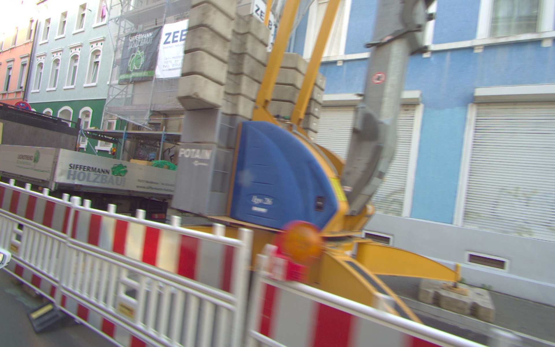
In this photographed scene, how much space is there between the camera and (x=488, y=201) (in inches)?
234

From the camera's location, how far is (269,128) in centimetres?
368

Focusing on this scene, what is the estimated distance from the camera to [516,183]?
576 centimetres

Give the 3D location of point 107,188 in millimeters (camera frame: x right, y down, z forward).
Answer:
(-3095, 122, 5161)

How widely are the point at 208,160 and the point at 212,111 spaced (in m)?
0.64

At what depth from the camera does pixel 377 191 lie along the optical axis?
12.8 feet

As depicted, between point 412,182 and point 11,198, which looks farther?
point 412,182

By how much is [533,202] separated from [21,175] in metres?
9.65

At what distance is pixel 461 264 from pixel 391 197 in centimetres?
194

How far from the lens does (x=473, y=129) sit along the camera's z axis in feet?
20.4

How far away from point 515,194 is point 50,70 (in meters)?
23.7

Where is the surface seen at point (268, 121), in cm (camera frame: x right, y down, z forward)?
(-15, -83, 407)

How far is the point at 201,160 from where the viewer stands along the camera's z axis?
3.86 m

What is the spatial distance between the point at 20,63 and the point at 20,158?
2222cm

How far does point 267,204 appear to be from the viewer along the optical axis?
11.5ft

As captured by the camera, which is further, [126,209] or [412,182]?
[412,182]

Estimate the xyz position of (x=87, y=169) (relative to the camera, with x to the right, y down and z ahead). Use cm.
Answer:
(-325, -19, 485)

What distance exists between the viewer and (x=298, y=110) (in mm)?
4983

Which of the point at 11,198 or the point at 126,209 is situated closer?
the point at 11,198

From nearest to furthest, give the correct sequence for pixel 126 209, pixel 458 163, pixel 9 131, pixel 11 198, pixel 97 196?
1. pixel 11 198
2. pixel 97 196
3. pixel 126 209
4. pixel 458 163
5. pixel 9 131

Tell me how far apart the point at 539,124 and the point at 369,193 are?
4579 mm

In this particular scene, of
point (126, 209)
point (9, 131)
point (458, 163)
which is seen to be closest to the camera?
point (126, 209)

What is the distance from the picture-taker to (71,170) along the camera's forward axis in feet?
15.3
